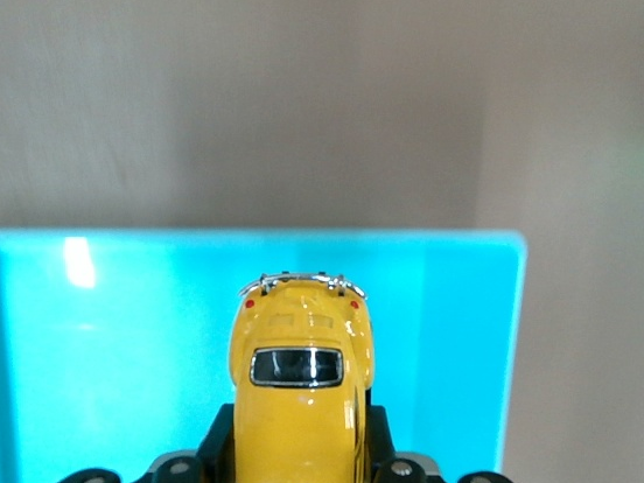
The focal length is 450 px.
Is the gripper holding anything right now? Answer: Yes, it appears to be holding a yellow toy car between its black fingers.
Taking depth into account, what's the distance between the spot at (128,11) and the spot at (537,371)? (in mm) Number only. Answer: 362
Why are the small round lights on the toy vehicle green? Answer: They aren't green; the small round lights are red.
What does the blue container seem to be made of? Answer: It seems to be made of smooth, shiny plastic.
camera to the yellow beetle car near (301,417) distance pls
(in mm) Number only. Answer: 132
